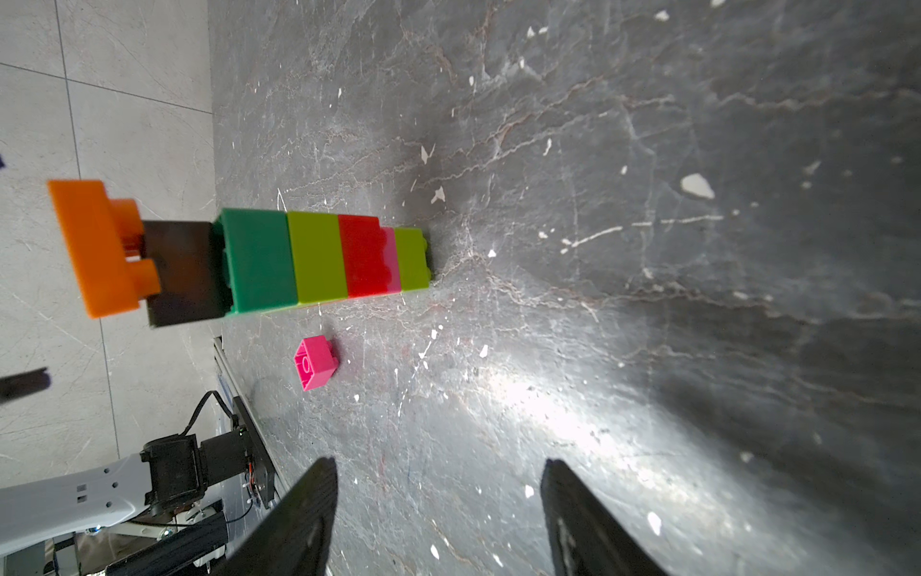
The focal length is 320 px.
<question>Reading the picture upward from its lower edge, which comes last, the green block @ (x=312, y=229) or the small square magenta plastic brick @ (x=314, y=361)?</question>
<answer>The green block</answer>
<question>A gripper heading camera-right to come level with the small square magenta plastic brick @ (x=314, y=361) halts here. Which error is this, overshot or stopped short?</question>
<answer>Overshot</answer>
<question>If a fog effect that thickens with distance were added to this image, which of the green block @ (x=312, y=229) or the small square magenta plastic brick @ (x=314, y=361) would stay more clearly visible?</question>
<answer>The green block</answer>
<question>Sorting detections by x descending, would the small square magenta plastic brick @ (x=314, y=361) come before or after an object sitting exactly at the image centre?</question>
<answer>After</answer>
